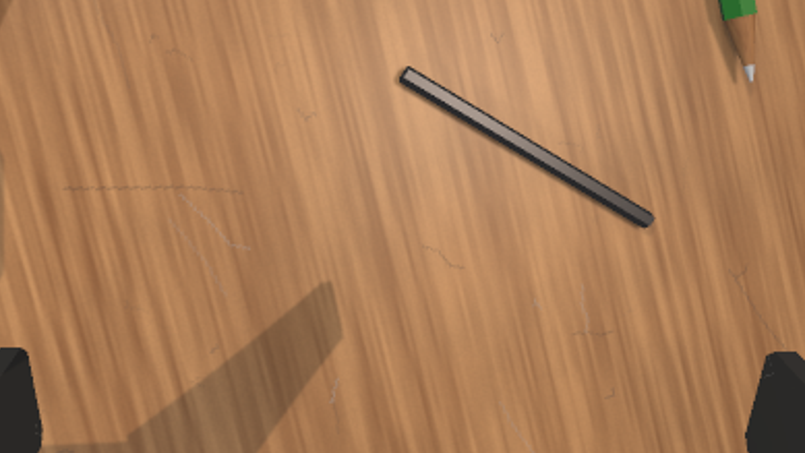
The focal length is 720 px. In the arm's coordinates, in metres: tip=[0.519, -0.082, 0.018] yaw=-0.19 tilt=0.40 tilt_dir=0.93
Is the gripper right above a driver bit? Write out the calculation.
Driver bit: at (524, 147)
Where the gripper would land: (303, 265)
Offset right in the picture ~ 0.057 m
Offset up in the picture ~ 0.029 m
Picture right, in the arm's axes = (cos(yaw), sin(yaw)) = (cos(-0.19), sin(-0.19)) = (0.982, -0.189)
Picture up, in the arm's axes = (-sin(yaw), cos(yaw)) = (0.189, 0.982)
Move = offset right * picture right + offset up * picture up = 0.057 * (0.982, -0.189) + 0.029 * (0.189, 0.982) = (0.061, 0.018) m
Target = tip + move = (0.519, -0.082) + (0.061, 0.018) = (0.580, -0.064) m
Length of the move = sqrt(0.061**2 + 0.018**2) = 0.064 m
Lined up (within 0.02 m)? 0.064 >= 0.02, so no
